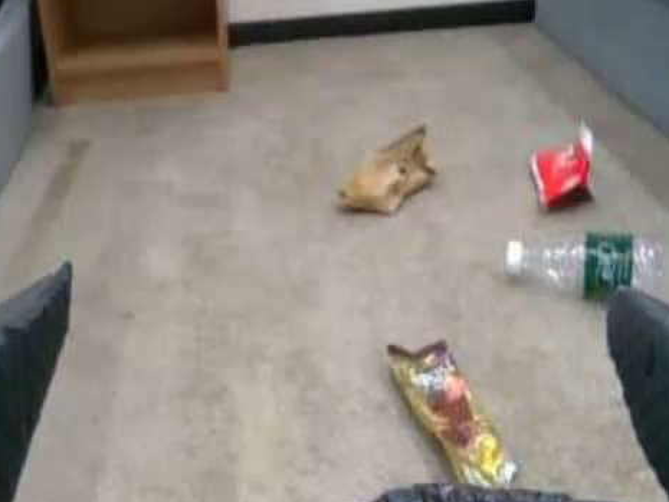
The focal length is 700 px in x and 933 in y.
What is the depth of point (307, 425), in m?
0.73
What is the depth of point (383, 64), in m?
1.67
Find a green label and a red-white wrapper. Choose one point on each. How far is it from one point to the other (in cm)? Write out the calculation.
Green label: pixel (594, 263), depth ~ 84.6 cm
Red-white wrapper: pixel (564, 173), depth ~ 105.9 cm
Offset in the image plane ~ 12.3 cm
Depth offset = 105.9 - 84.6 = 21.3 cm
Total distance = sqrt(offset in the image plane**2 + depth offset**2) = sqrt(12.3**2 + 21.3**2) = 24.6 cm
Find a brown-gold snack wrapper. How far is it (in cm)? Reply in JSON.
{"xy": [453, 413], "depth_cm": 71.6}
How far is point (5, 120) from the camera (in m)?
1.23
